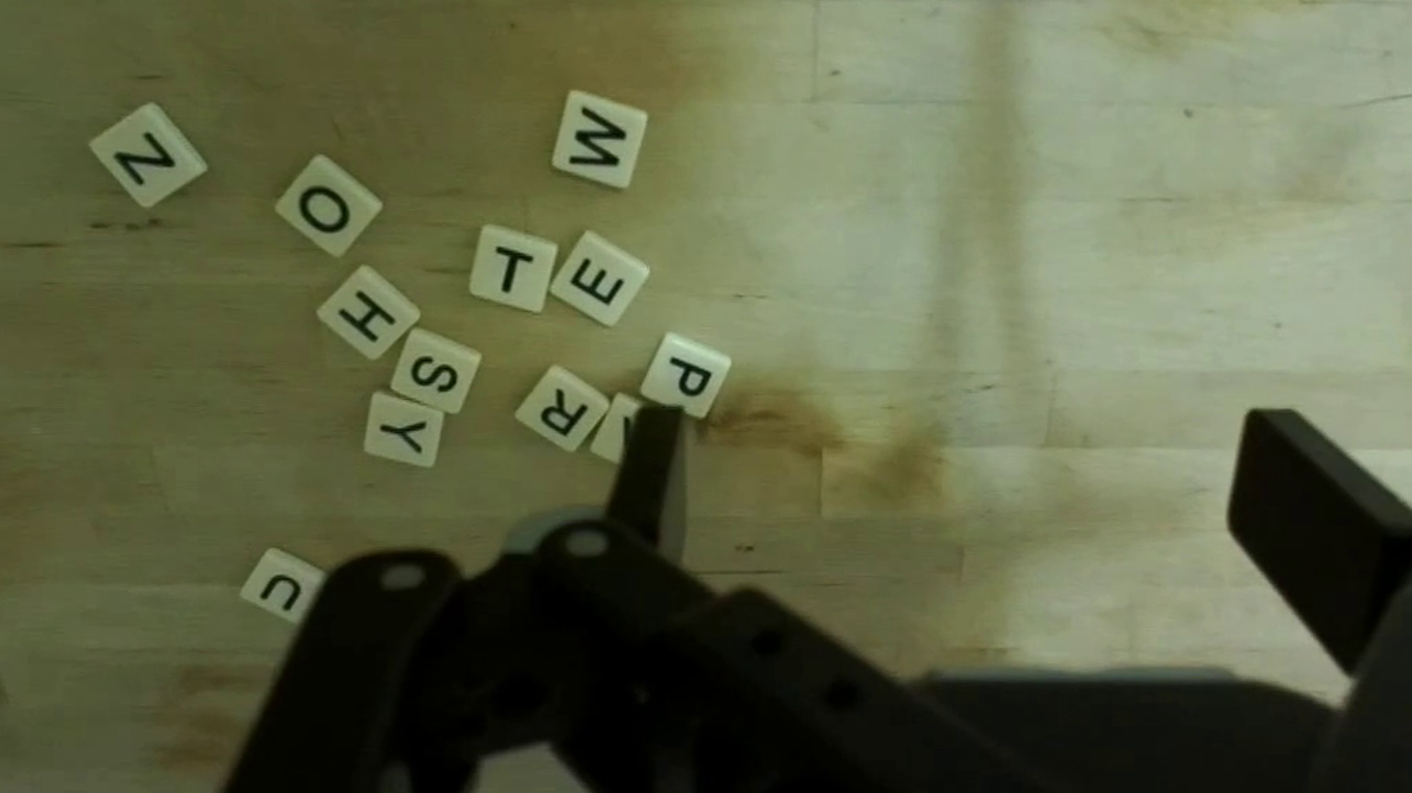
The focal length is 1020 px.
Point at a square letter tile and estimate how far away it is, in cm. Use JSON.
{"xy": [151, 159], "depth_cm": 23.9}
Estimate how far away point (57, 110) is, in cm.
23.8
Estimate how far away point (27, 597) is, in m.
0.298
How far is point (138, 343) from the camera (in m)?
0.263
